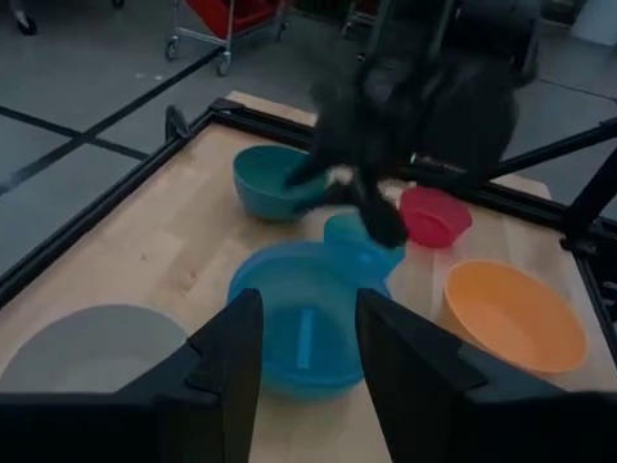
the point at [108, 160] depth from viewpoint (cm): 185.4
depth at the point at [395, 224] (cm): 38.5
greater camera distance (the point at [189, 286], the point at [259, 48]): point at [259, 48]
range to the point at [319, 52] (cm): 351.9
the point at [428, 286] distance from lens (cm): 61.3
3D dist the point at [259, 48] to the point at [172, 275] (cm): 320.6
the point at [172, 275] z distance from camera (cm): 52.2
